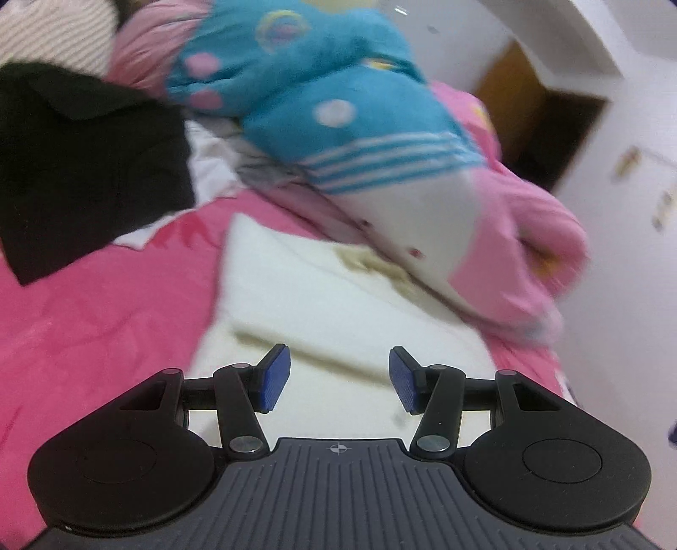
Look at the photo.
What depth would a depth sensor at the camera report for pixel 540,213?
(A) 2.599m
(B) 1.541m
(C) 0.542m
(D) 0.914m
C
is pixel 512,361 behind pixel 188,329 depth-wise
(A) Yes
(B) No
A
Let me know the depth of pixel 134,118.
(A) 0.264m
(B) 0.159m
A
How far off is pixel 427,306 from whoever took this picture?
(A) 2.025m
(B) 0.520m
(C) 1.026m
B
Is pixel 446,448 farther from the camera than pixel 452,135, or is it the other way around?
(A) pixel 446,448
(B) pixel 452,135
B
